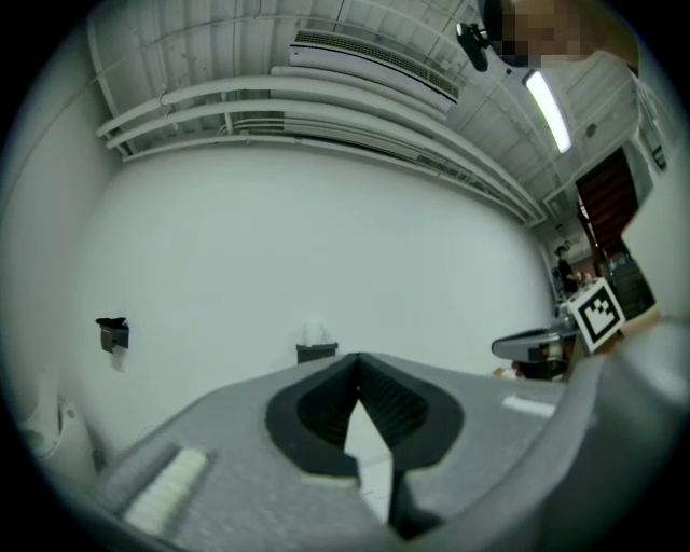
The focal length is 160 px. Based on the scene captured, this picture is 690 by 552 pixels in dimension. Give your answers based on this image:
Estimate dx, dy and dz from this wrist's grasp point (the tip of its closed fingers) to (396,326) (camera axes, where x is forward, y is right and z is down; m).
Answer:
(0.805, 0.270, 0.255)

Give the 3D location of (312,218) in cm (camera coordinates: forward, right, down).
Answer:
(100.5, -23.9, -36.1)

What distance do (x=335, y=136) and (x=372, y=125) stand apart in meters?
0.378

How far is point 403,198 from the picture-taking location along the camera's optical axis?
1324 mm

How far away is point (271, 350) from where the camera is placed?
0.700 m

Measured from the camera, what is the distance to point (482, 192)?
1654mm

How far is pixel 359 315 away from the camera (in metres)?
0.880

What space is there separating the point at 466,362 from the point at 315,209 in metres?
1.550

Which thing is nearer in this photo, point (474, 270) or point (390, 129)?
point (390, 129)

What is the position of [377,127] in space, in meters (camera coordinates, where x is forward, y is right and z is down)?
(1.089, 0.243, -1.241)

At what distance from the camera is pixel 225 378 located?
0.588m

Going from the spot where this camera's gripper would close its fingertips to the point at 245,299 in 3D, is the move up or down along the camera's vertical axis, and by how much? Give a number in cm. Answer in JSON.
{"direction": "down", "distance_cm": 7.5}

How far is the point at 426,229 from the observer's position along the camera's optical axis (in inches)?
50.01

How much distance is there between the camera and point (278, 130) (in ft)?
3.732

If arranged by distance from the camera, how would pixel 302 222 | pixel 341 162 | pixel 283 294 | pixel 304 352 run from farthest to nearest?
pixel 341 162 → pixel 302 222 → pixel 283 294 → pixel 304 352

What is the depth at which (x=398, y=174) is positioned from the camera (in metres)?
1.450

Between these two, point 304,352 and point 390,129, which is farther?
point 390,129

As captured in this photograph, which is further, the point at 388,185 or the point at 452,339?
the point at 388,185

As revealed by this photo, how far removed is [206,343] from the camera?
0.613 meters

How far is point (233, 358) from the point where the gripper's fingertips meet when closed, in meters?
0.847

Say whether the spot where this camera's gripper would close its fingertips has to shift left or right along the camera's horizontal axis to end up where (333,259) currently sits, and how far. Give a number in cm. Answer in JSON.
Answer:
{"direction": "left", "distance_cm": 9.9}

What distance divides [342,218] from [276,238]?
45.1cm

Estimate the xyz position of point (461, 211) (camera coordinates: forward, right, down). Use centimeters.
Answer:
(156.8, 128.3, -71.0)

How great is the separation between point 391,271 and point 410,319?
329mm

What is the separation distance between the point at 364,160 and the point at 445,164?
0.934m

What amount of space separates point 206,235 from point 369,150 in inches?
59.22

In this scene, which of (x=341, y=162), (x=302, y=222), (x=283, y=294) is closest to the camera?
(x=283, y=294)
